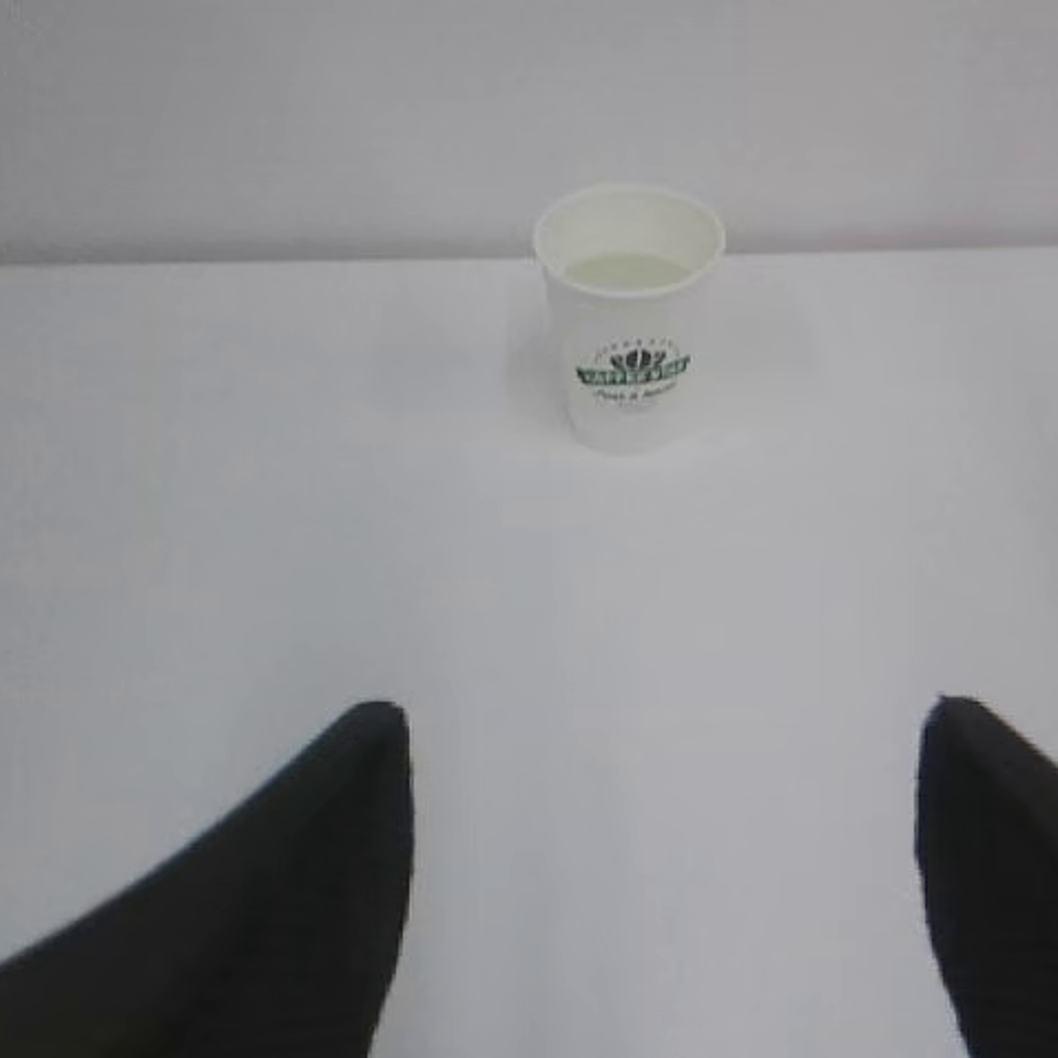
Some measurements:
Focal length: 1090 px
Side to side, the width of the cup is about 7.0 cm.
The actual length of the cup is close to 13.0 cm.
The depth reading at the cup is 53.8 cm.
